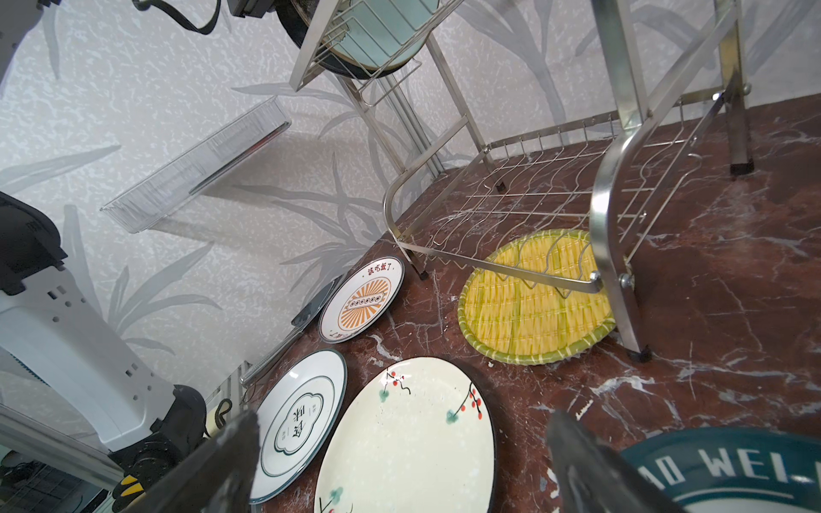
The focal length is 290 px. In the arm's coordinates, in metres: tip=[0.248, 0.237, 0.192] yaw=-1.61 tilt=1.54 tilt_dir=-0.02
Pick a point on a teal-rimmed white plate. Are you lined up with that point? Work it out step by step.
Teal-rimmed white plate: at (732, 470)
Going straight down, the gripper lands: below the picture
Error right in the picture ≈ 0.109 m
Error up in the picture ≈ 0.025 m
Picture right, in the arm's axes = (cos(yaw), sin(yaw)) = (cos(-1.61), sin(-1.61)) = (-0.039, -0.999)
Picture up, in the arm's axes = (-sin(yaw), cos(yaw)) = (0.999, -0.039)
Move = error right × picture right + error up × picture up = 0.109 × (-0.039, -0.999) + 0.025 × (0.999, -0.039) = (0.021, -0.110) m
New position = tip + move = (0.248, 0.237) + (0.021, -0.110) = (0.269, 0.127) m
Distance to move = √(0.021² + (-0.110)²) = 0.112 m
Lined up (within 0.02 m)? 0.112 ≥ 0.02, so no
